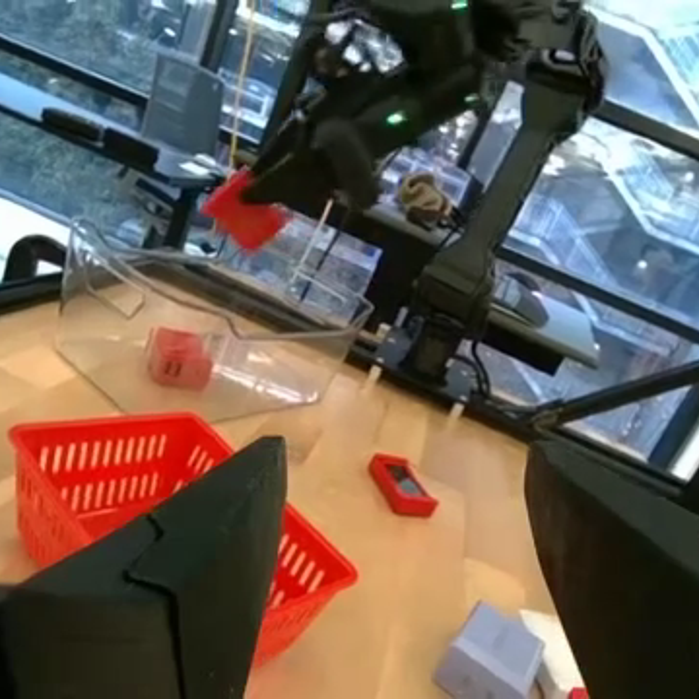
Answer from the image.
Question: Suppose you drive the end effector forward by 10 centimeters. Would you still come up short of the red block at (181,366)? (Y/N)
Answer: Y

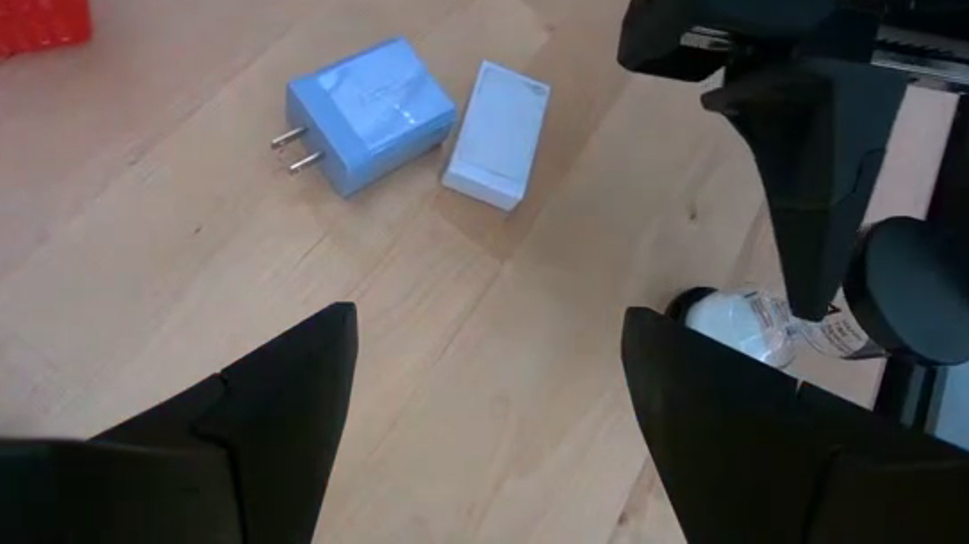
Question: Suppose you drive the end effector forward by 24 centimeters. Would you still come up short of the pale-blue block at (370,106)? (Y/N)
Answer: N

